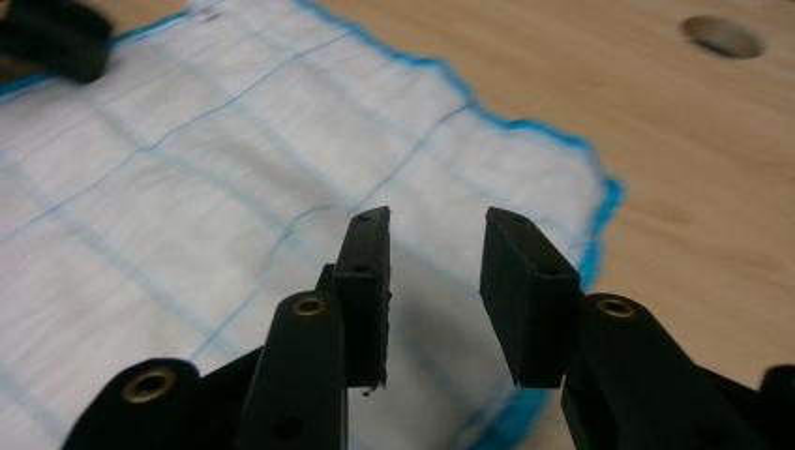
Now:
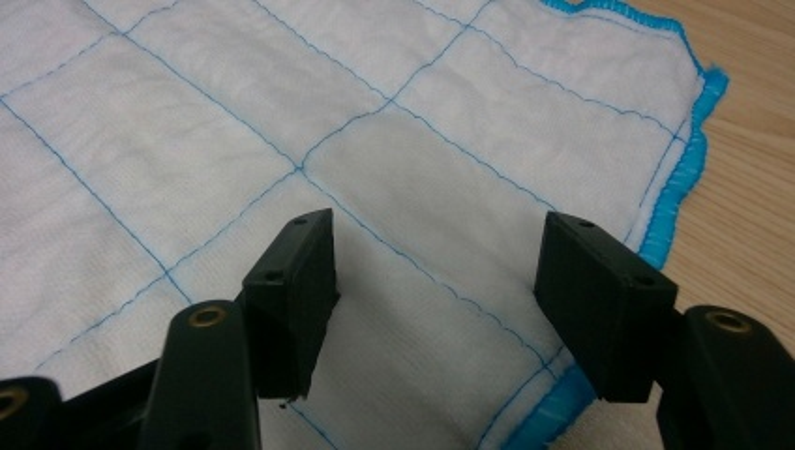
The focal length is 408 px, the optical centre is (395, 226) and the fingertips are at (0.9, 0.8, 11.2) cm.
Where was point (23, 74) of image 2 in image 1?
[74, 185]
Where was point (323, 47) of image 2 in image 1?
[307, 161]
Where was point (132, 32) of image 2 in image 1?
[158, 147]
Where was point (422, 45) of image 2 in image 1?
[385, 161]
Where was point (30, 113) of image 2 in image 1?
[82, 218]
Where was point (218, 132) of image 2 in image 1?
[226, 214]
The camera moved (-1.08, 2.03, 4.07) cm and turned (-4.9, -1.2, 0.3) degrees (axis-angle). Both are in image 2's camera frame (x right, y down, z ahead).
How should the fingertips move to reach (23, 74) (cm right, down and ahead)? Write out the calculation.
In image 1: (74, 185)
Lens distortion: small
Without the rotation = (74, 185) rotated by (4.9, 1.2, -0.3) degrees = (84, 152)
Disparity in y = 152 - 74 = 78 px
Pixels from centre = 152 - 226 = -74 px
Depth = (focal length · move down - pixels from centre · move ahead) / disparity = (408 · 2.03 - (-74) · 4.07) / 78 = (828.24 - (-301.18)) / 78 = 1129.42 / 78 = 14.5 cm
Right of the camera = (x - centre x) · depth / focal length = (23 - 395) · 14.5 / 408 = -13.2 cm
Down from the camera = (y - centre y) · depth / focal length = (74 - 226) · 14.5 / 408 = -5.4 cm
From the fingertips = (right, down, depth) - fingertips = (-13.2, -5.4, 14.5) - (0.9, 0.8, 11.2) = (-14.1, -6.2, 3.3) cm
Is that point where the fingertips would close? no
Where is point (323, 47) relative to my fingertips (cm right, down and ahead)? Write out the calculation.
In image 1: (307, 161)
Lens distortion: small
Without the rotation = (307, 161) rotated by (4.9, 1.2, -0.3) degrees = (314, 125)
Disparity in y = 125 - 47 = 78 px
Pixels from centre = 125 - 226 = -101 px
Depth = (focal length · move down - pixels from centre · move ahead) / disparity = (408 · 2.03 - (-101) · 4.07) / 78 = (828.24 - (-411.07)) / 78 = 1239.31 / 78 = 15.9 cm
Right of the camera = (x - centre x) · depth / focal length = (323 - 395) · 15.9 / 408 = -2.8 cm
Down from the camera = (y - centre y) · depth / focal length = (47 - 226) · 15.9 / 408 = -7.0 cm
From the fingertips = (right, down, depth) - fingertips = (-2.8, -7.0, 15.9) - (0.9, 0.8, 11.2) = (-3.7, -7.8, 4.7) cm
Is that point where the fingertips would close? no
